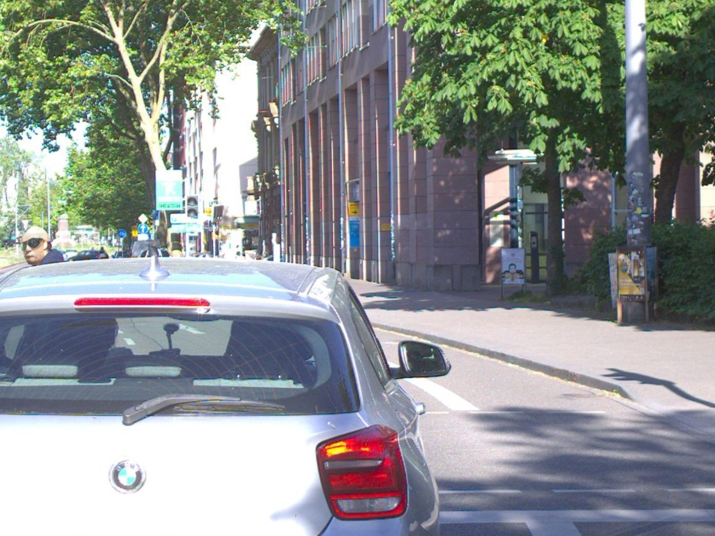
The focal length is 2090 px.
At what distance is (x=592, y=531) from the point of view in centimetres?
1100

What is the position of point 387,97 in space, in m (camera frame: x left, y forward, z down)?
(-1.08, 75.70, -6.11)

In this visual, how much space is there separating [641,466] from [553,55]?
22.9 metres

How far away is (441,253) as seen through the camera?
6275cm

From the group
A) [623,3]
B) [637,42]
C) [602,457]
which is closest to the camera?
[602,457]

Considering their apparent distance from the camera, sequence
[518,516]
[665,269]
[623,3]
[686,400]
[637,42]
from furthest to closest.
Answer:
[623,3], [637,42], [665,269], [686,400], [518,516]

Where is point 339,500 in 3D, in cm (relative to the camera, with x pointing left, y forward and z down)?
(5, 580, 64)

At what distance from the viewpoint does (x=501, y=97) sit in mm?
39040

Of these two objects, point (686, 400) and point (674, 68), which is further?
point (674, 68)

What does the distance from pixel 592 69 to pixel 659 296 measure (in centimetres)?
441

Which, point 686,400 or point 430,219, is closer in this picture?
point 686,400

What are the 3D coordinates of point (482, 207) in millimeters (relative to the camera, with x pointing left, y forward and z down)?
(-3505, 58973, -1694)

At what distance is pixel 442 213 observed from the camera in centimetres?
6272

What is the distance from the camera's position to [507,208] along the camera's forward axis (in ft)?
219

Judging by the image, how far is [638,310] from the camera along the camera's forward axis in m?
34.8

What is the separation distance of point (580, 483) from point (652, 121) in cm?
2182

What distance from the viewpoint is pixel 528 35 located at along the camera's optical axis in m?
36.6

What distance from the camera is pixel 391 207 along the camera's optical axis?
249 feet

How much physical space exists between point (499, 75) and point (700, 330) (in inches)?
282

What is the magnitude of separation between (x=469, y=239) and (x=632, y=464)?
44648 mm

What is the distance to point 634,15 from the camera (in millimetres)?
37375

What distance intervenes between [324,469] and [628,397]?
1482 centimetres

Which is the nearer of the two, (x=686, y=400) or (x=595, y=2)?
(x=686, y=400)
